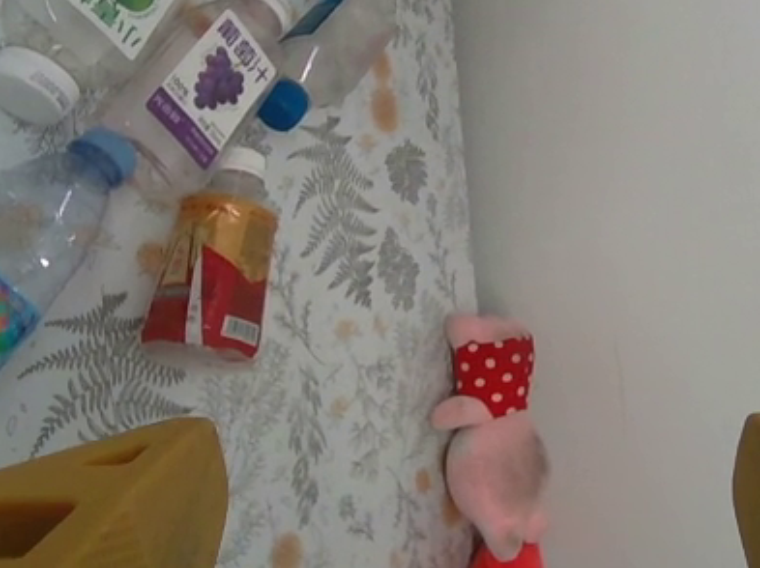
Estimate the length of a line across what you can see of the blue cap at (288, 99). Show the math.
Physical span: about 3.4 cm
Edge pixels: (271, 126), (299, 85)
Span in the image = sqrt((299 - 271)^2 + (126 - 85)^2) = 50 px
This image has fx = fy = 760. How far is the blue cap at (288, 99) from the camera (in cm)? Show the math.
Distance = focal length * physical span / span in the image = 760 * 3.4 / 50 = 51.7 cm
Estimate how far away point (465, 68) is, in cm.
83.0
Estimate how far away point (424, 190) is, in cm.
70.6
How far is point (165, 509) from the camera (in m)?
0.078
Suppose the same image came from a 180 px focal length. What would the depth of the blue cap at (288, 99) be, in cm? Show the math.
Distance = focal length * physical span / span in the image = 180 * 3.4 / 50 = 12.2 cm
